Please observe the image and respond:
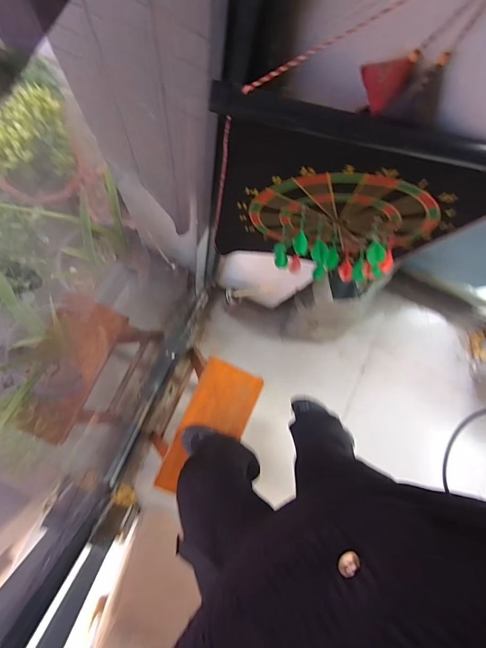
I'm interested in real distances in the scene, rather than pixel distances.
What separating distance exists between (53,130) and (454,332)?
1.959 metres

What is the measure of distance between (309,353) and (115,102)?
47.71 inches

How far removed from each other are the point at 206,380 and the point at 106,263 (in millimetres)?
526

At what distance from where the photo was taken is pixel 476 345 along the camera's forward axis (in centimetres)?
170.7

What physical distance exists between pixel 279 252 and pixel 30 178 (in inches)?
45.67

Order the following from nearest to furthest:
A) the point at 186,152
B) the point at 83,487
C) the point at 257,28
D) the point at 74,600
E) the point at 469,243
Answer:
the point at 257,28
the point at 186,152
the point at 74,600
the point at 83,487
the point at 469,243

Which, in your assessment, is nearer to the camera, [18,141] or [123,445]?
[18,141]

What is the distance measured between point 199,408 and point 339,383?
79.6 centimetres

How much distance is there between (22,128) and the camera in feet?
3.773

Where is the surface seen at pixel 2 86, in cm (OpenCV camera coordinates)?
(-89.1, -88.1, 126.2)

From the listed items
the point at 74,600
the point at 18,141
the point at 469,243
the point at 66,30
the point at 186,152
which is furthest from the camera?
the point at 469,243

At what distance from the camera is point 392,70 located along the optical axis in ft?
1.102

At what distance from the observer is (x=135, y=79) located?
1.761 ft

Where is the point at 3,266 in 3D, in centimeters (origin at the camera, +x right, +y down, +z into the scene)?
(-76.3, -18.4, 108.6)

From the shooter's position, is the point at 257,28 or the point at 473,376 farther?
the point at 473,376

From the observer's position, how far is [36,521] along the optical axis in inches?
45.90

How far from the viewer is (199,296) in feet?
4.875

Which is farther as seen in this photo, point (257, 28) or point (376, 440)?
point (376, 440)

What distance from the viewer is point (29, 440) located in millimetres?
1143

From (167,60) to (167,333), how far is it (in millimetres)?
1073

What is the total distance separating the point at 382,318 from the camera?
1.606 metres

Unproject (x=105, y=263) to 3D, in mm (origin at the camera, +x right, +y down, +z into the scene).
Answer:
(-467, -205, 1156)

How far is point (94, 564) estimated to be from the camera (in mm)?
1162
